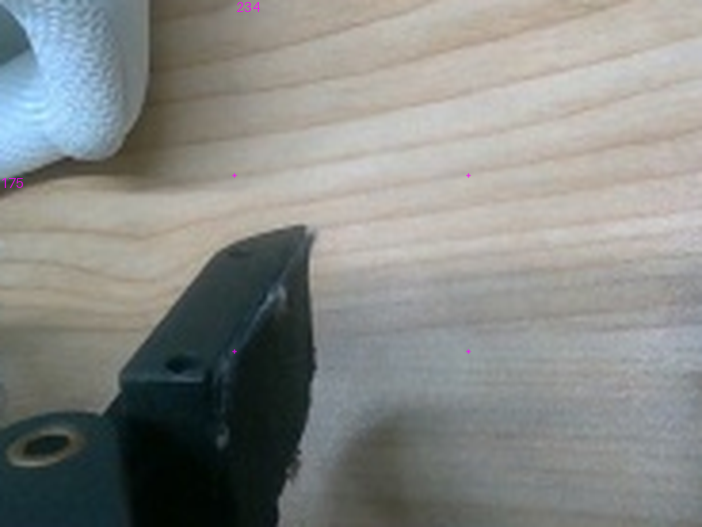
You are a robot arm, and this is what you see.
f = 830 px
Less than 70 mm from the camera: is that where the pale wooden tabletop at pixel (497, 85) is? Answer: No.
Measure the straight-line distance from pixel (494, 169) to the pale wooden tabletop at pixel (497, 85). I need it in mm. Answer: 18
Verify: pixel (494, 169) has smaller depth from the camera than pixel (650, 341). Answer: No.
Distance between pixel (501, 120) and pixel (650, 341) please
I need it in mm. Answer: 46
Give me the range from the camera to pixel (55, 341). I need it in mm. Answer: 136
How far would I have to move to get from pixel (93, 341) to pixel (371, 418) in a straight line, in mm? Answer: 48
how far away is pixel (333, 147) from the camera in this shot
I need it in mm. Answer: 142
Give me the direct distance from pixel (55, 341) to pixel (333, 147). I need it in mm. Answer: 54
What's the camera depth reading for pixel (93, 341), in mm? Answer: 134
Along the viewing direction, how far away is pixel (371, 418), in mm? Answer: 115
